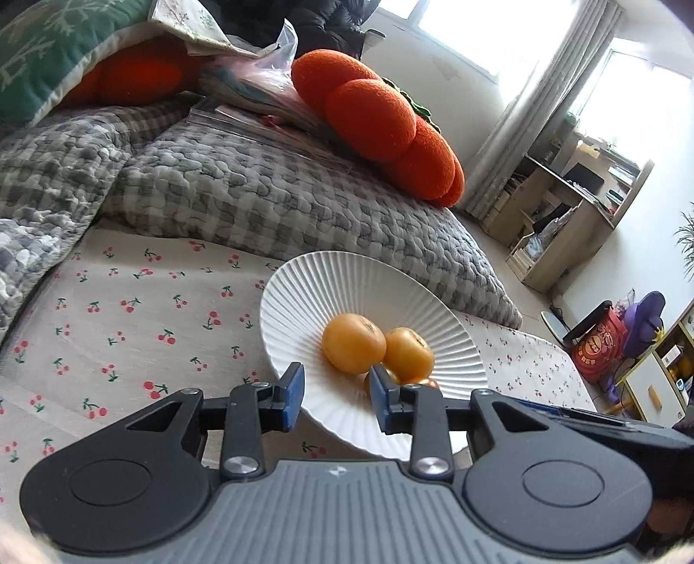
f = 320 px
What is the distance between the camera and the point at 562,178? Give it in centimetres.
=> 161 centimetres.
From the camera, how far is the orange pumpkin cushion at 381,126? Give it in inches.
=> 15 inches.
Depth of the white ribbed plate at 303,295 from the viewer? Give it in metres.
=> 0.27 metres.
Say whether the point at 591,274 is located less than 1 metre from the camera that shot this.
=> No.
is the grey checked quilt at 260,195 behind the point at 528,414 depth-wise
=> Yes.
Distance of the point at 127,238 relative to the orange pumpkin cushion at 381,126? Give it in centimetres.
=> 33 centimetres.
